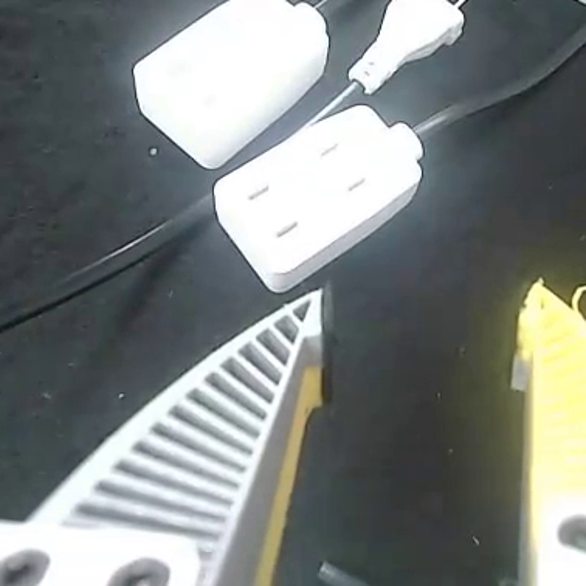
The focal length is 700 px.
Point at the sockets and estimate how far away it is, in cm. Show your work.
Pixel: (317, 199)
Edge pixels: (236, 246), (411, 129)
Apparent size = √((411 - 236)² + (246 - 129)²) = 211 px
Real size ≈ 5.7 cm
Depth = focal length · real size / apparent size = 700 · 5.7 / 211 = 18.9 cm
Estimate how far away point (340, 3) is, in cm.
22.2
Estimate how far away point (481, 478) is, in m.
0.175
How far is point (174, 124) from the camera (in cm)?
18.5
